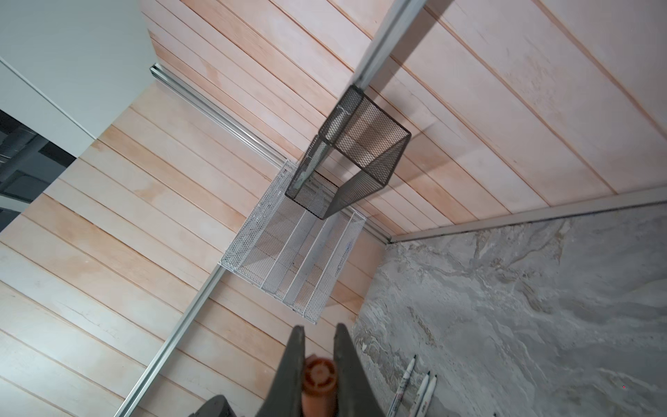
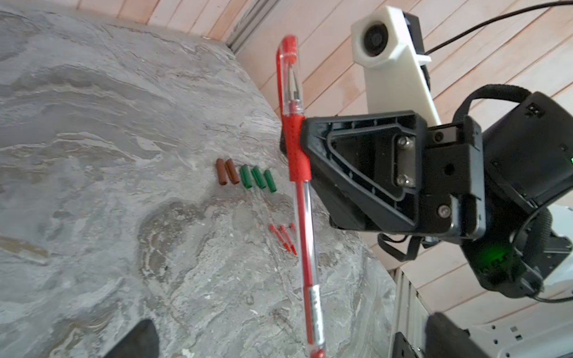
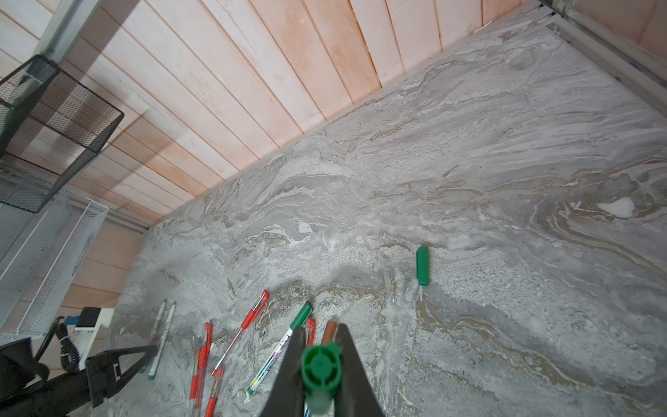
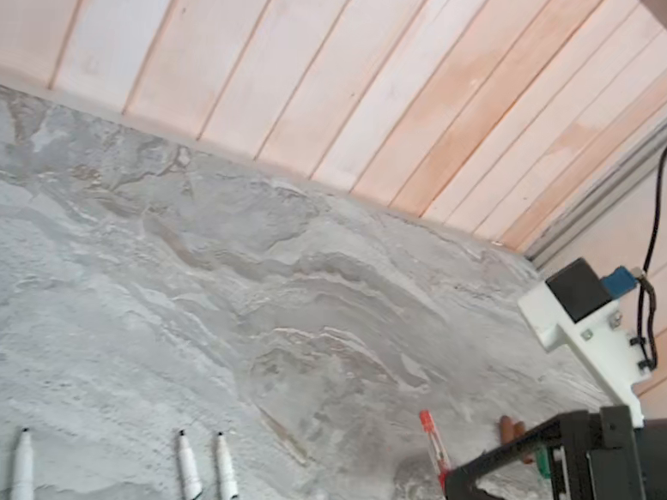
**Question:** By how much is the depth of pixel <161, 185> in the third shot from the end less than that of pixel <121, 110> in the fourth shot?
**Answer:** 0.153 meters.

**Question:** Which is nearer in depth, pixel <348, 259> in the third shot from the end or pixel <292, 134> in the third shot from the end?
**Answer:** Pixel <292, 134> in the third shot from the end.

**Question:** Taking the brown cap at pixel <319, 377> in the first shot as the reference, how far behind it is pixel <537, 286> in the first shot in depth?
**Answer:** 0.273 meters.

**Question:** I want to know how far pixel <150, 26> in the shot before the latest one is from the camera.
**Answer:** 0.408 meters.

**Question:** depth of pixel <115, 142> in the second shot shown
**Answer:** 0.370 meters.

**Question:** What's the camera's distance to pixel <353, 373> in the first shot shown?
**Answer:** 0.069 meters.

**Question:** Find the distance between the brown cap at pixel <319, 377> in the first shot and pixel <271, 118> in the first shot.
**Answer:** 0.688 meters.

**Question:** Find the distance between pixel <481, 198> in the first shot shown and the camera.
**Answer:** 0.494 meters.

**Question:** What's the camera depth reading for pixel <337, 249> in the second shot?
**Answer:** 0.626 meters.

